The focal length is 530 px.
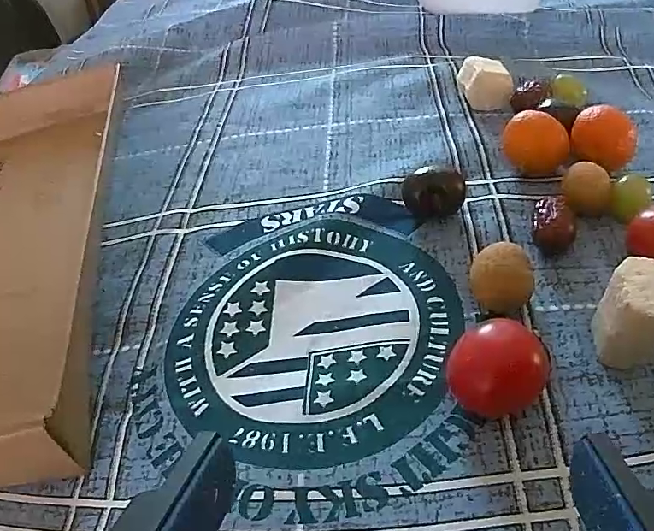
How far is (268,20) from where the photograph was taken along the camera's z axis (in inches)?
17.01

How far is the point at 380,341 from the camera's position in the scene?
0.632ft

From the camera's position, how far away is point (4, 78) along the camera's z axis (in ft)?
2.816

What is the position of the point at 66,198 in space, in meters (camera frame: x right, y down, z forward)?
(-0.156, -0.041, 0.285)

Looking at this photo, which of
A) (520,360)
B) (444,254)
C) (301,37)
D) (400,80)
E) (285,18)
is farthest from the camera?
(285,18)

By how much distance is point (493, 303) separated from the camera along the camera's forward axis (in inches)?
7.39

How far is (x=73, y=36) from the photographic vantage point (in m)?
1.362

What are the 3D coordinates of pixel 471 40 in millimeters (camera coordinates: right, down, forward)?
(106, -175, 370)

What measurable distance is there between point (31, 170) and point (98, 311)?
0.157 m

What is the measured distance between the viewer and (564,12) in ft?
1.301

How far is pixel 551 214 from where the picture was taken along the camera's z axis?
208mm

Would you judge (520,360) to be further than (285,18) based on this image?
No

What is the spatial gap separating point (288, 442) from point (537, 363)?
8.5cm

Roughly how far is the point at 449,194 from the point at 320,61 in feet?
0.659

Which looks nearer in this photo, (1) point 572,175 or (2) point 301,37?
(1) point 572,175

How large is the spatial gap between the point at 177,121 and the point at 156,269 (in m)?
0.144

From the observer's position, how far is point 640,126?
27.6 cm

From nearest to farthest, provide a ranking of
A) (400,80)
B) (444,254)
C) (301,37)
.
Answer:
(444,254) → (400,80) → (301,37)

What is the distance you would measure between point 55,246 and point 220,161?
4.11 inches

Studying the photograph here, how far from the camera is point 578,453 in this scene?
9.8 cm

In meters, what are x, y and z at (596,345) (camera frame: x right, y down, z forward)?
(0.098, 0.029, 0.174)

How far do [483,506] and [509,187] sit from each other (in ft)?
0.523

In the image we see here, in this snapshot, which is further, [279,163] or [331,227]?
[279,163]
